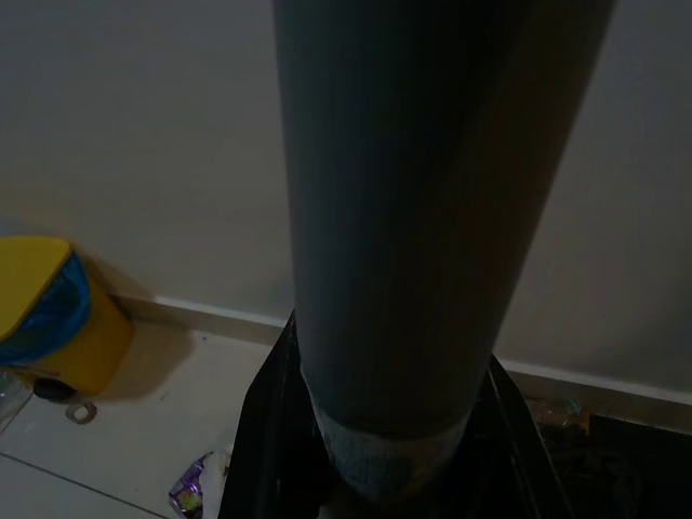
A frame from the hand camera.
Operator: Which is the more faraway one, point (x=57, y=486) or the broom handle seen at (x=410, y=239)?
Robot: point (x=57, y=486)
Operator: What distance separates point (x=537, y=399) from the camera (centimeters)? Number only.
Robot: 70.8
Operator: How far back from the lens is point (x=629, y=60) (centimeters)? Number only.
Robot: 32.0
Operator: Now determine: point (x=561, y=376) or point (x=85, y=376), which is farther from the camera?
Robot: point (x=85, y=376)
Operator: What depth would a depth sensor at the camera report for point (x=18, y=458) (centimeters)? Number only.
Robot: 80.7
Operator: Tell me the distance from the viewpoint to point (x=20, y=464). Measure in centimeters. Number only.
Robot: 80.1
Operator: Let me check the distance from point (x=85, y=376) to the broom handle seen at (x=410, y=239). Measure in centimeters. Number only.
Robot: 96.6
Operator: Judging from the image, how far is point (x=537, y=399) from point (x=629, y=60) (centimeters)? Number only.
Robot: 55.3
